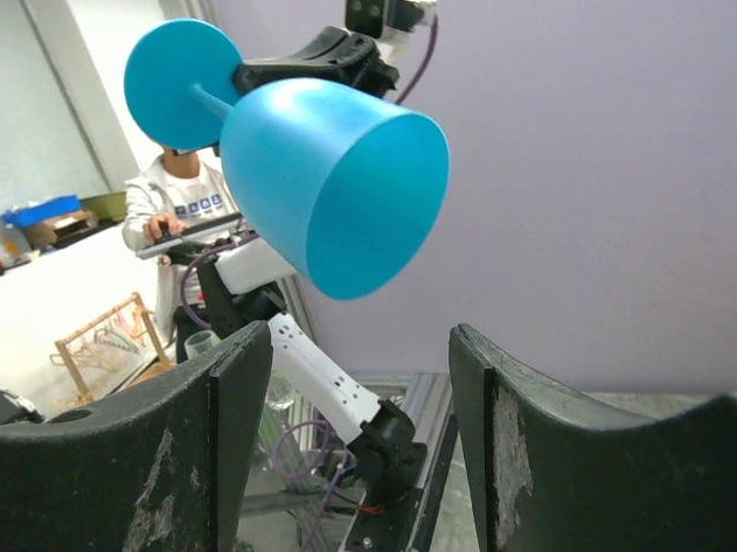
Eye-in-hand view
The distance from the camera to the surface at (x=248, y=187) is 0.181 metres.
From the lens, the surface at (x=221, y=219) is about 1.081 metres away.
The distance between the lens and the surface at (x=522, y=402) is 0.079 metres.
